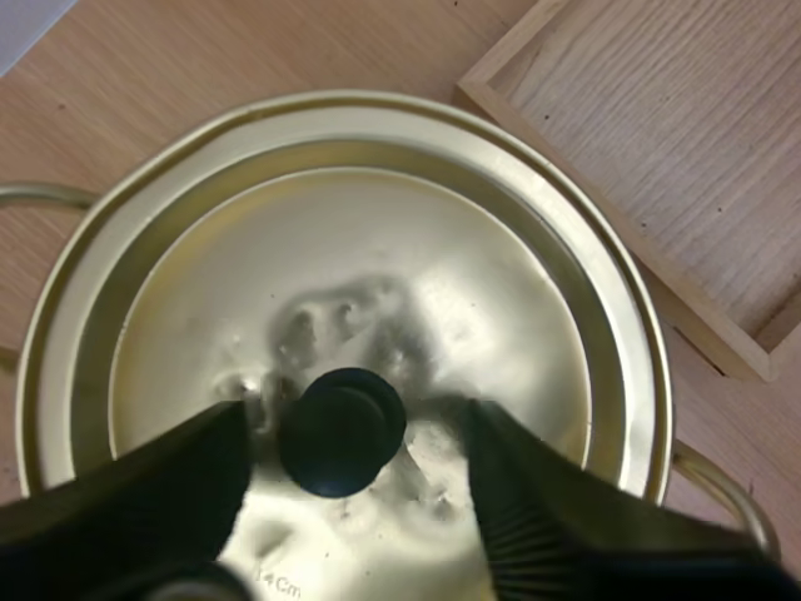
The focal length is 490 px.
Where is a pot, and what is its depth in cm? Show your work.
Position in the image: (313, 234)
Endpoints: (16, 405), (651, 305)
Size in pixels = √((651 − 16)² + (405 − 305)²) = 643 px
Real size ≈ 16.7 cm
Distance from the camera = focal length × real size ÷ size in pixels = 490 × 16.7 ÷ 643 = 12.7 cm
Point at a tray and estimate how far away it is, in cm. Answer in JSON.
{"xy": [663, 103], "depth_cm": 19.5}
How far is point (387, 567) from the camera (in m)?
0.135
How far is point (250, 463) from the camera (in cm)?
12.9
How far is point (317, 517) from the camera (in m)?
0.130
